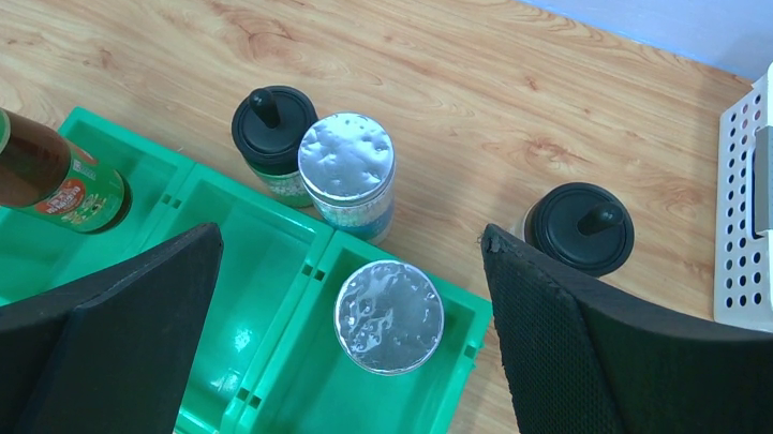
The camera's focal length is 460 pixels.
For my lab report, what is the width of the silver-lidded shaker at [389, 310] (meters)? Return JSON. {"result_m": 0.06}
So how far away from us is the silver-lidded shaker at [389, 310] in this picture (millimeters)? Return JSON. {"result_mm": 238}
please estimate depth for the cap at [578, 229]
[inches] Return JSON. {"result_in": 11}
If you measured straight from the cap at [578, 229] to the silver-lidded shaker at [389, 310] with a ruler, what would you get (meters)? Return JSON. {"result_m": 0.14}
